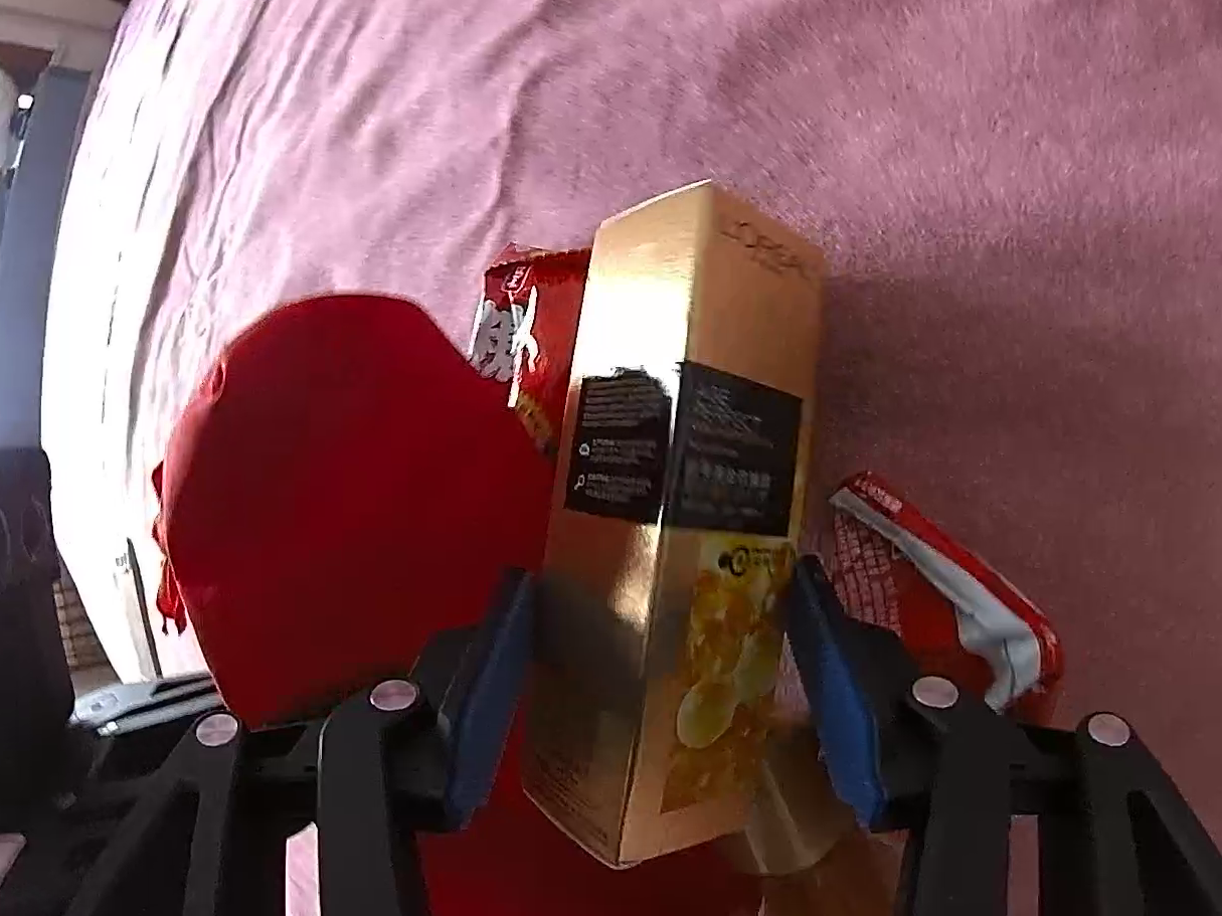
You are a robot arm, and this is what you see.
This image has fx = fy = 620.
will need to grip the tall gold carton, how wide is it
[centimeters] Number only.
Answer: 4.6
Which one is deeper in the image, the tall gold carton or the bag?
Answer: bag
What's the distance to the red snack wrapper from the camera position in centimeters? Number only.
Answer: 15.2
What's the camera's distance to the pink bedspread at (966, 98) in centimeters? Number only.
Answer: 12.0
